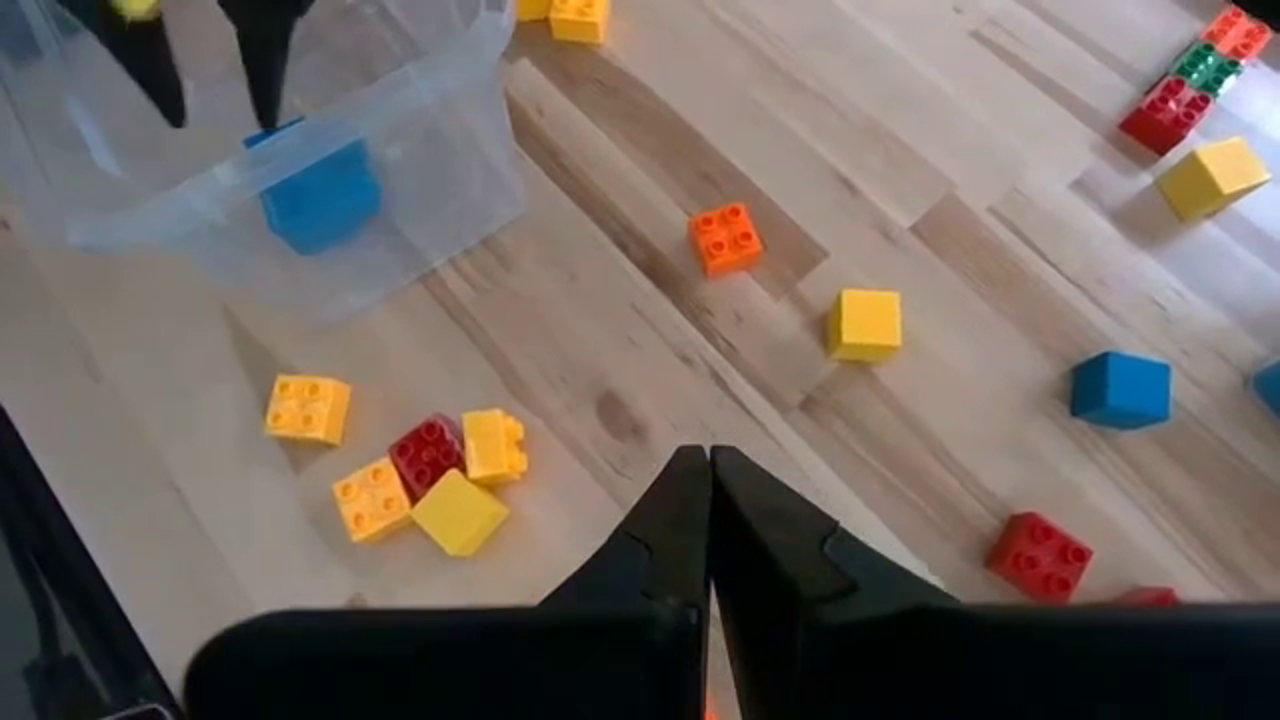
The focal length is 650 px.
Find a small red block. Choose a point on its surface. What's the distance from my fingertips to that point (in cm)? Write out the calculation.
Where the fingertips would meet: pixel (714, 470), depth: about 10.9 cm
Small red block: pixel (1037, 559), depth: about 29.9 cm
Ahead = object depth - fingertip depth = 29.9 - 10.9 = 19.0 cm
Right of the fingertips: about 16.8 cm
Down from the fingertips: about 7.4 cm
Total distance = sqrt(ahead^2 + right^2 + down^2) = sqrt(19.0^2 + 16.8^2 + 7.4^2) = 26.4 cm
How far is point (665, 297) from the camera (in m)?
0.37
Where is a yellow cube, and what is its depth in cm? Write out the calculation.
Location: (1221, 173)
Opposite edges: (1196, 151), (1228, 204)
Span in pixels = sqrt((1228 - 1196)^2 + (204 - 151)^2) = 62 px
Physical span: about 3.3 cm
Depth = focal length * physical span / span in pixels = 650 * 3.3 / 62 = 34.6 cm
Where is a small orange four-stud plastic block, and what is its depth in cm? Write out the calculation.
Location: (723, 229)
Opposite edges: (716, 210), (738, 270)
Span in pixels = sqrt((738 - 716)^2 + (270 - 210)^2) = 64 px
Physical span: about 3.6 cm
Depth = focal length * physical span / span in pixels = 650 * 3.6 / 64 = 36.6 cm
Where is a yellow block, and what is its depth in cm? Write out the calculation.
Location: (865, 321)
Opposite edges: (829, 326), (901, 326)
Span in pixels = 901 - 829 = 72 px
Physical span: about 3.5 cm
Depth = focal length * physical span / span in pixels = 650 * 3.5 / 72 = 31.6 cm
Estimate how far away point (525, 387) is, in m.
0.35
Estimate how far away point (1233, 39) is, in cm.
38.2
